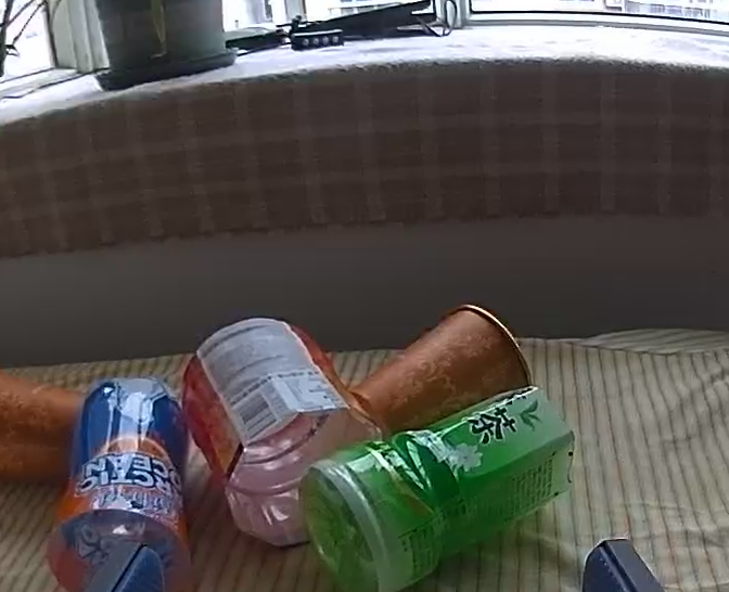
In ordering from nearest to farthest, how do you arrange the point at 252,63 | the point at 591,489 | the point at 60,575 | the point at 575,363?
the point at 60,575
the point at 591,489
the point at 575,363
the point at 252,63

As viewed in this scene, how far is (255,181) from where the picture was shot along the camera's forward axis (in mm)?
543

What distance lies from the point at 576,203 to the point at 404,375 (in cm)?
26.7

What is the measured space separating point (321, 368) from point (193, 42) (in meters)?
0.43

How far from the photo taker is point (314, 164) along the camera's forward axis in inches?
21.02

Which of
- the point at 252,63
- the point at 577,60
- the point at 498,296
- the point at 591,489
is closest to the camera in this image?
the point at 591,489

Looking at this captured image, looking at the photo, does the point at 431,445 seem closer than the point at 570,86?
Yes

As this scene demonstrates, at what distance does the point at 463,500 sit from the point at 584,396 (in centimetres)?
16.0

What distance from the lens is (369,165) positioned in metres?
0.53

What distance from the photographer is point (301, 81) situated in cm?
50.9

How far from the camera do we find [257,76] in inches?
20.28

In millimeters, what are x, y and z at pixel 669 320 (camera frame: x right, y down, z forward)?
(274, 17, 558)

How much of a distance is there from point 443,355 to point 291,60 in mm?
394

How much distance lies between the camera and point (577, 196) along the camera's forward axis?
0.52m

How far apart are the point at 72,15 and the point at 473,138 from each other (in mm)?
1013

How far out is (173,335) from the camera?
23.67 inches

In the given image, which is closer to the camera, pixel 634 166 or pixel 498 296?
pixel 634 166

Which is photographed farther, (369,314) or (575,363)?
(369,314)

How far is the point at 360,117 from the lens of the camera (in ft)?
1.69

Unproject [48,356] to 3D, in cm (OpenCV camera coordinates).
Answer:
(-32.0, 5.4, 62.2)

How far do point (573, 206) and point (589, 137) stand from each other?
0.196 ft

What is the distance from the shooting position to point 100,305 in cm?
59.6

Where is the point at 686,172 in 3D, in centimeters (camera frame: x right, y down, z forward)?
(26.5, -10.8, 50.5)
